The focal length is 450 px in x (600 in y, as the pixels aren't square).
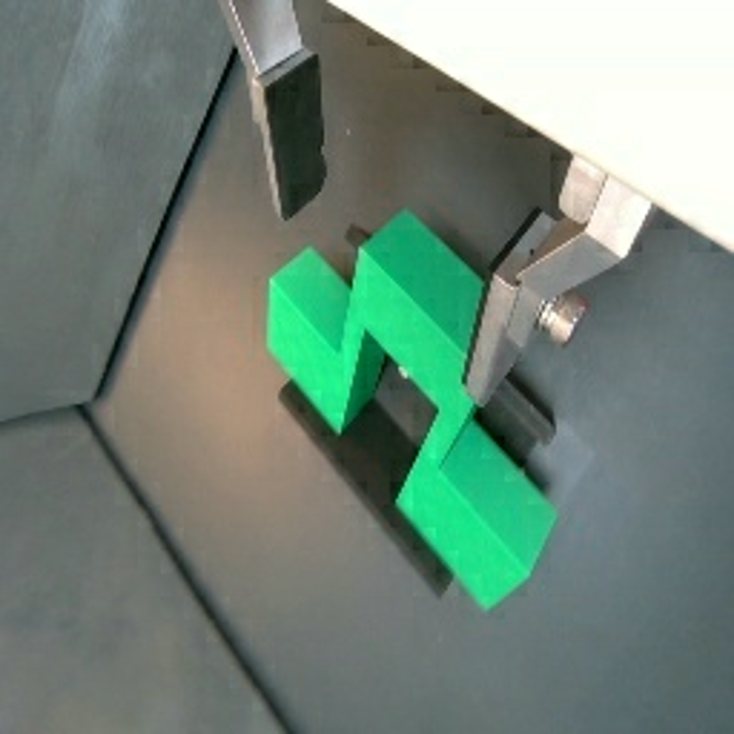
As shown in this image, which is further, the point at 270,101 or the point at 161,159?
the point at 161,159

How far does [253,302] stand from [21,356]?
0.186m

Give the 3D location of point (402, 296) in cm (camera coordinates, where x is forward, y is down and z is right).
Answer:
(16.8, -2.0, 1.6)

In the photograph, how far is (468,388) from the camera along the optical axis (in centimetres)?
13.4

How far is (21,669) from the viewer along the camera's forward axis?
294 mm

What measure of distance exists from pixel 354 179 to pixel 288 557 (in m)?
0.191

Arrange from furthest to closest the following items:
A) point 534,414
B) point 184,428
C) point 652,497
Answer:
1. point 184,428
2. point 652,497
3. point 534,414

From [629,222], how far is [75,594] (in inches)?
14.59

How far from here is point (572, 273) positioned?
97 millimetres

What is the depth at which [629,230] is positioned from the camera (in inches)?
3.38

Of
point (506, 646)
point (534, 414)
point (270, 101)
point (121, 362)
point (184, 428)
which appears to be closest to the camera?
point (270, 101)

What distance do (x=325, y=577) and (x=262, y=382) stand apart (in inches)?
4.17

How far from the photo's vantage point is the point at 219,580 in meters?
0.326

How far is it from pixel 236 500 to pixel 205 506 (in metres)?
0.029

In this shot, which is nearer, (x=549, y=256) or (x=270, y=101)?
(x=549, y=256)

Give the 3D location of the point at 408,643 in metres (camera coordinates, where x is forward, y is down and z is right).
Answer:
(0.271, 0.127, 0.030)

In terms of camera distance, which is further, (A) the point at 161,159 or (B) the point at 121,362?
(B) the point at 121,362

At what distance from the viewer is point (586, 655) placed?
233mm

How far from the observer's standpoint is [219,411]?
321mm

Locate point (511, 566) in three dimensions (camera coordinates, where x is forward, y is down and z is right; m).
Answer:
(0.191, 0.064, 0.066)

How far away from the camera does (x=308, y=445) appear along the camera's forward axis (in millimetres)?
293

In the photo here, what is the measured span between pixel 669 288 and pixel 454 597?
166 millimetres

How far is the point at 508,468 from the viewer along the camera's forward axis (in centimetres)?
20.8
